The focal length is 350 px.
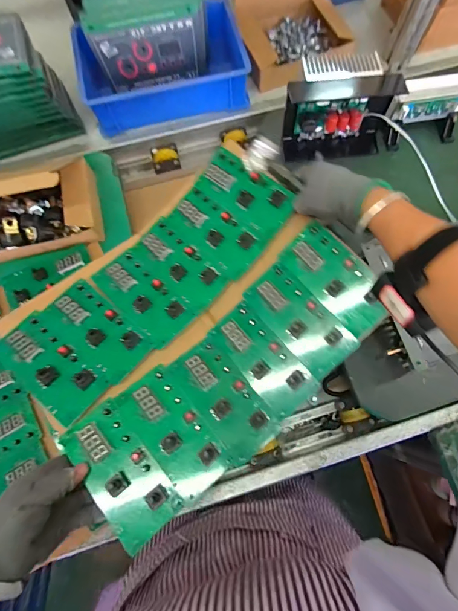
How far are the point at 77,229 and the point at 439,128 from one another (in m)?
0.677

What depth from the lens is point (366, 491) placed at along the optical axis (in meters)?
1.158

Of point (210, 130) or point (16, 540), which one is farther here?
point (210, 130)

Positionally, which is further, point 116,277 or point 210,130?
point 210,130

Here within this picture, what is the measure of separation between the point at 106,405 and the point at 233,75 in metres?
0.584

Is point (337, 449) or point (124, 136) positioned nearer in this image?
point (337, 449)

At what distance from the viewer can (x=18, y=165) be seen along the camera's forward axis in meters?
0.681

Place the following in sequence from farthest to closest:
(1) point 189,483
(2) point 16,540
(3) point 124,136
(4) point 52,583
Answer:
(4) point 52,583, (3) point 124,136, (1) point 189,483, (2) point 16,540

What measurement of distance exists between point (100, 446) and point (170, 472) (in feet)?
0.254

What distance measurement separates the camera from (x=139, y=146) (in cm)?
67.9

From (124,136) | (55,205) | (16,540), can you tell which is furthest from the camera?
(124,136)

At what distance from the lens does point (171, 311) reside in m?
0.439

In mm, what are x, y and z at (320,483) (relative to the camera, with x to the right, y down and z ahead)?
(310, 593, 1196)

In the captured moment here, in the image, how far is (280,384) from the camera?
404 millimetres

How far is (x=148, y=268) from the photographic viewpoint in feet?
1.530

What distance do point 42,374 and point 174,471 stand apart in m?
0.177

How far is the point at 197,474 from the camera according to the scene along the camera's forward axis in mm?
385

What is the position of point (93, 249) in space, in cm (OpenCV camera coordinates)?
(-22.8, -9.6, 60.0)

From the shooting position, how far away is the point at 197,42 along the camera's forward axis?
633 mm

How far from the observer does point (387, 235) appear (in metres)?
0.301

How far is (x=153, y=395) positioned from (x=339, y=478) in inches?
40.95

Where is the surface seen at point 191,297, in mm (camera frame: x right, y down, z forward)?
(-46, -12, 451)

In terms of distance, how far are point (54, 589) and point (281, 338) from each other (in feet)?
3.913
